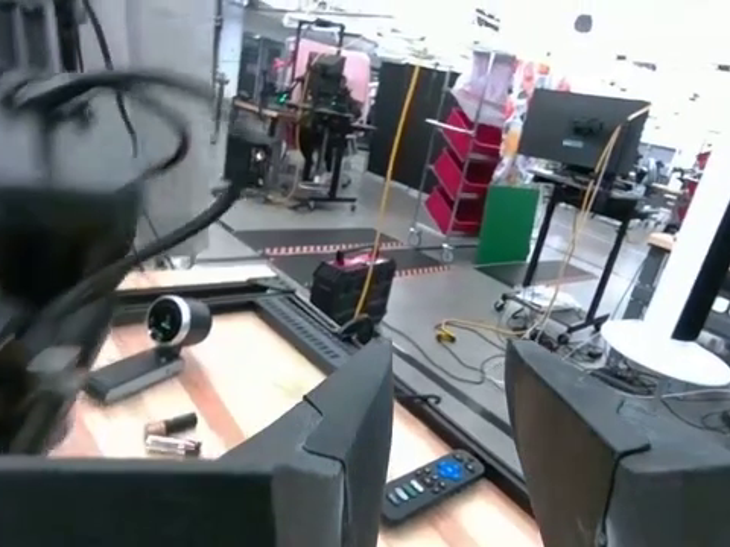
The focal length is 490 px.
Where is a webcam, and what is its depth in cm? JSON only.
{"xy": [177, 316], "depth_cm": 56.6}
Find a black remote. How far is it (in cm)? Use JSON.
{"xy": [420, 488], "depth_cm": 46.9}
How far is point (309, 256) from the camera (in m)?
3.75
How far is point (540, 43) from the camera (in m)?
4.52
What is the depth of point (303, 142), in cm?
523.5
